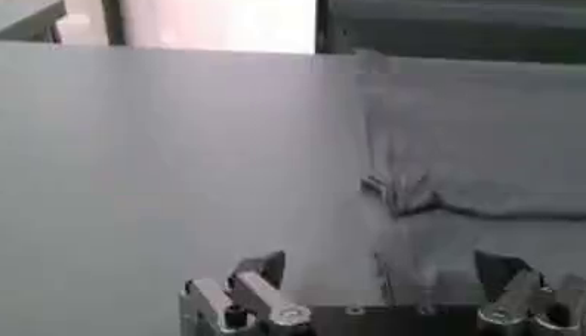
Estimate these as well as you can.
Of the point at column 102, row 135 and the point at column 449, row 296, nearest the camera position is the point at column 449, row 296.
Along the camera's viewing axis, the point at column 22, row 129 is 37.4 cm out.
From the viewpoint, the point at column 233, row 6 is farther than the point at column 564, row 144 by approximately 124.9 cm.
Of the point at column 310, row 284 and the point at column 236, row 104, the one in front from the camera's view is the point at column 310, row 284.
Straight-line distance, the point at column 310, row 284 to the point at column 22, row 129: 25.7 cm.
